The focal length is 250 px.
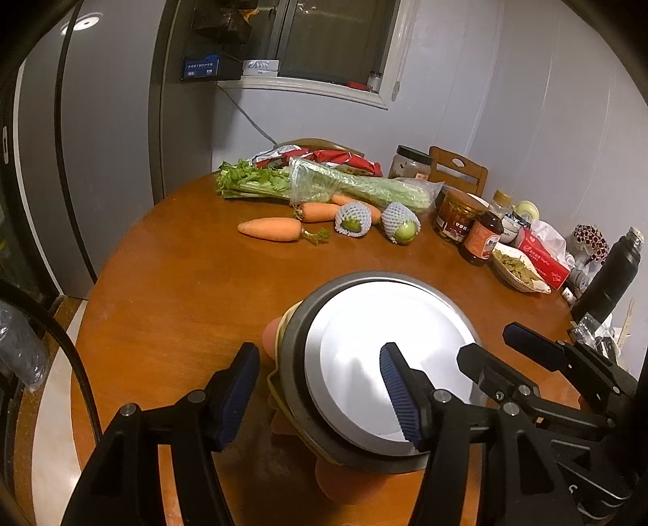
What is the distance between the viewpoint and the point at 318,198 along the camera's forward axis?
0.410 metres

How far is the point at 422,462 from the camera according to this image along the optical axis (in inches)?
4.13

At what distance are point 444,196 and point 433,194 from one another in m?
0.072

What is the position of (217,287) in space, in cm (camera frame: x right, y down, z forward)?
(-11.4, 0.5, 25.6)

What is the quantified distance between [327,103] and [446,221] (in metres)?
1.046

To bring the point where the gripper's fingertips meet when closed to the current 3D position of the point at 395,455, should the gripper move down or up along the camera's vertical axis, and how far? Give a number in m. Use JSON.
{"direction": "down", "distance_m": 0.047}

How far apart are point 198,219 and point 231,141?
3.517 ft

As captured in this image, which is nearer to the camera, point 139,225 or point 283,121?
point 139,225

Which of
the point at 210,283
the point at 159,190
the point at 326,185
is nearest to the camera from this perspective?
the point at 210,283

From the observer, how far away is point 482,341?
270mm

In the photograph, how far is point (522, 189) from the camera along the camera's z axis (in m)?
0.877

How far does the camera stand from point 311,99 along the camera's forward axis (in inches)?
40.87

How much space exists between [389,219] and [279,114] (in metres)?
1.099

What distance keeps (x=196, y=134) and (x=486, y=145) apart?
62.11 inches

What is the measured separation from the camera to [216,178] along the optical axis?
0.396 metres

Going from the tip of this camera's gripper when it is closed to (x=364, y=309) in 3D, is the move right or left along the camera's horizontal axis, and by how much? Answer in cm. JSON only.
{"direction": "right", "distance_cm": 2.6}

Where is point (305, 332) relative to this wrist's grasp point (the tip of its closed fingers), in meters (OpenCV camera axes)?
(-0.009, -0.006, 0.011)

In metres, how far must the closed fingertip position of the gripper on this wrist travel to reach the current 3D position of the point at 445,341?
0.079

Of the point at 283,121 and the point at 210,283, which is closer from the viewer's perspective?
the point at 210,283

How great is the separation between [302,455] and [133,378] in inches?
6.06

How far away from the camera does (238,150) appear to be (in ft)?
3.857

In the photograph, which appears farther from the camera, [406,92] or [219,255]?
[406,92]

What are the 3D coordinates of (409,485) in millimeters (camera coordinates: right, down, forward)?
(69, 158, 137)

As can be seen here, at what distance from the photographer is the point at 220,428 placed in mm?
64

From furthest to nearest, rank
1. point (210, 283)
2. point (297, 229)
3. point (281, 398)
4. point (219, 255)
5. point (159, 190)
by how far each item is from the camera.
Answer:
1. point (159, 190)
2. point (297, 229)
3. point (219, 255)
4. point (210, 283)
5. point (281, 398)

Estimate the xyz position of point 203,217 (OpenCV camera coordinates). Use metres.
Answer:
(-0.189, -0.105, 0.358)

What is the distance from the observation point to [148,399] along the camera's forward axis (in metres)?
0.148
